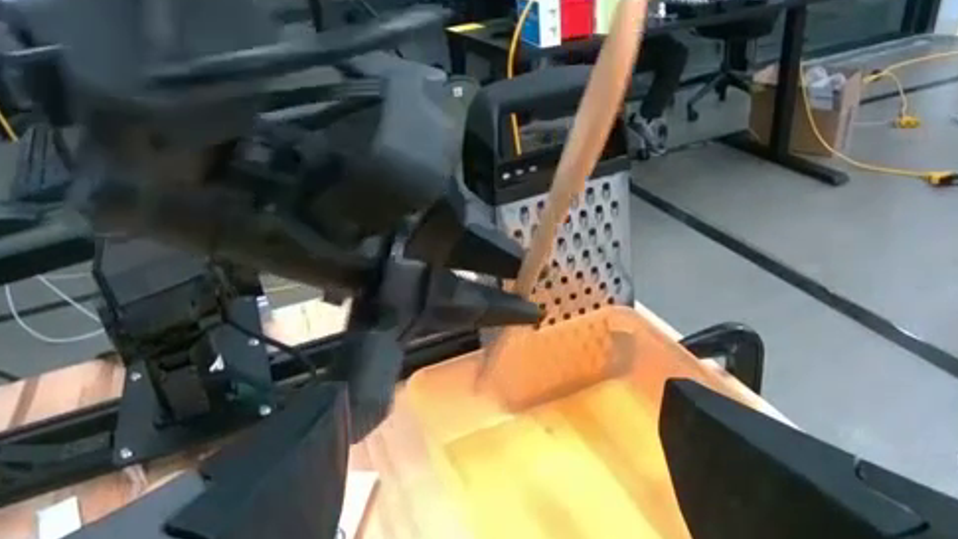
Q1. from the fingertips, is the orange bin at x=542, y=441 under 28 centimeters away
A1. no

